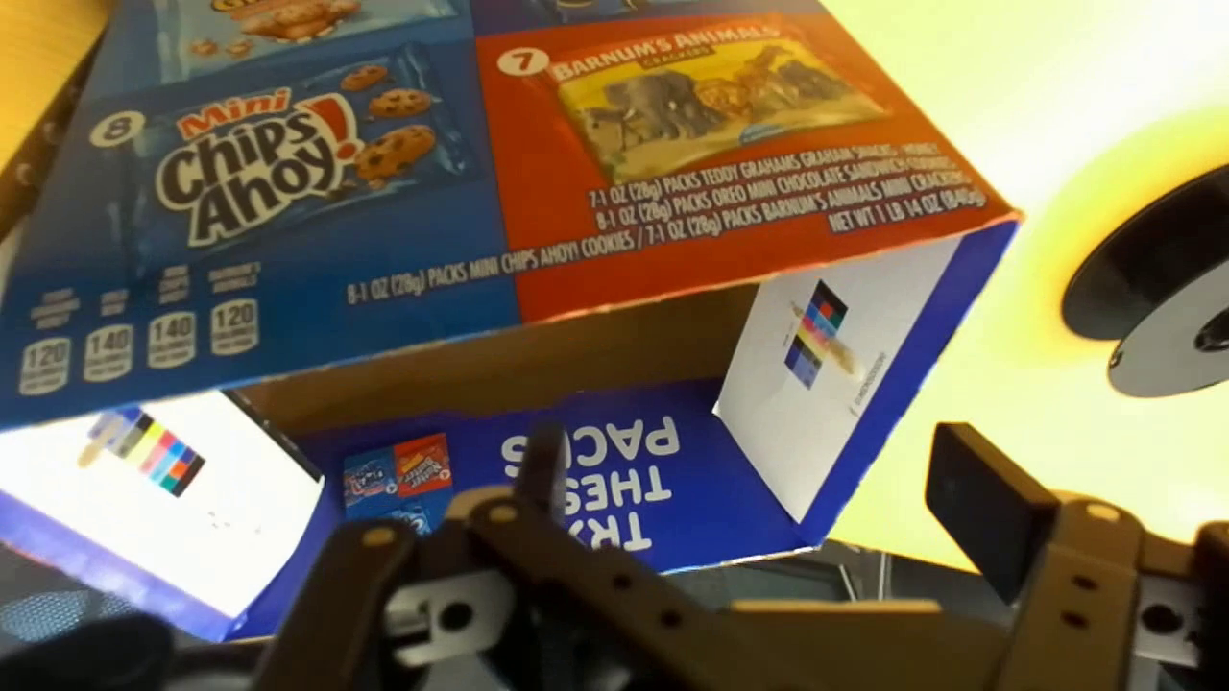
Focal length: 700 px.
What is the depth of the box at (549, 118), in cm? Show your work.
True size ≈ 23.4 cm
Opposite edges: (29, 222), (868, 55)
Apparent size = sqrt((868 - 29)^2 + (222 - 55)^2) = 855 px
Depth = focal length * true size / apparent size = 700 * 23.4 / 855 = 19.2 cm
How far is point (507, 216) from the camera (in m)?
0.18
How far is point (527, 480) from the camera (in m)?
0.13
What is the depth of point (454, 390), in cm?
32.6
